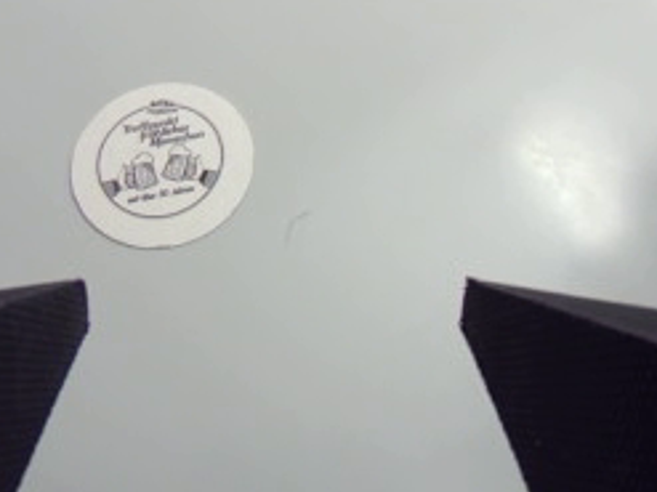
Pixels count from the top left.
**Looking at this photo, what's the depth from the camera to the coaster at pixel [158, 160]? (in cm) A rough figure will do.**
32 cm

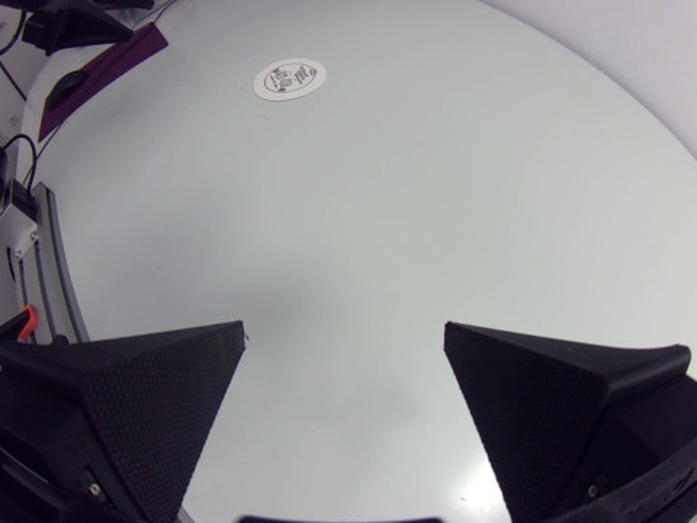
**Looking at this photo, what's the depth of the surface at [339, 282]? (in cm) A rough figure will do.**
28 cm

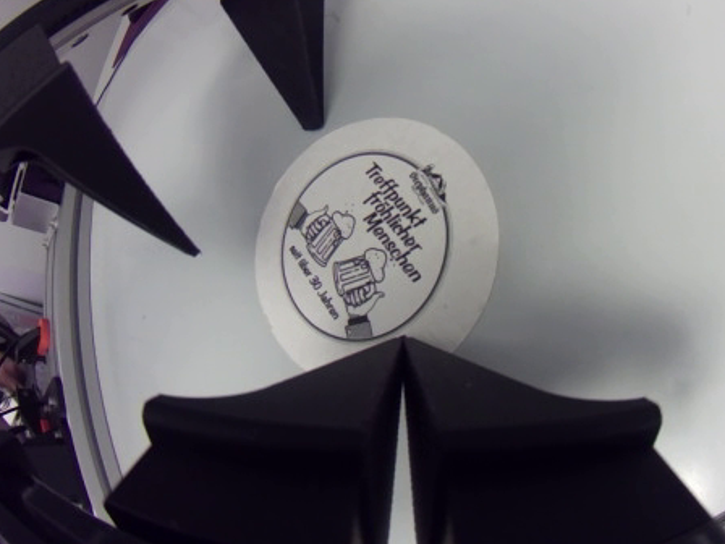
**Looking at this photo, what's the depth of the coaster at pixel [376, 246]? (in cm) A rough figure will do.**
13 cm

